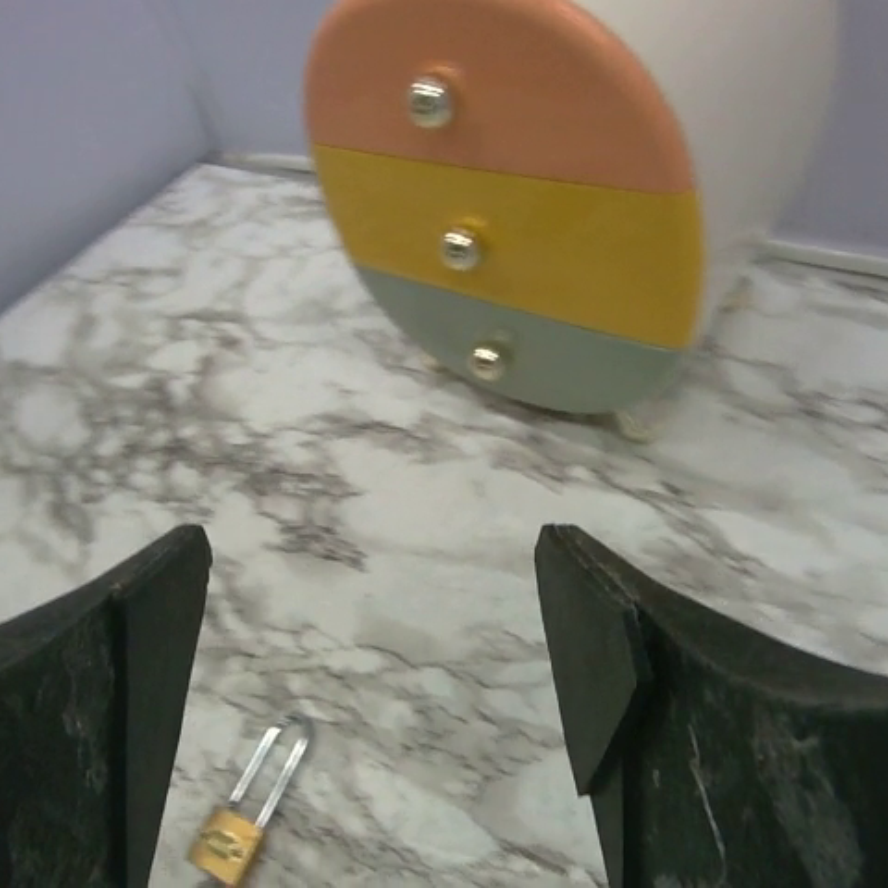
(1) Can you confirm the brass padlock lies to the right of the end effector?
Solution: No.
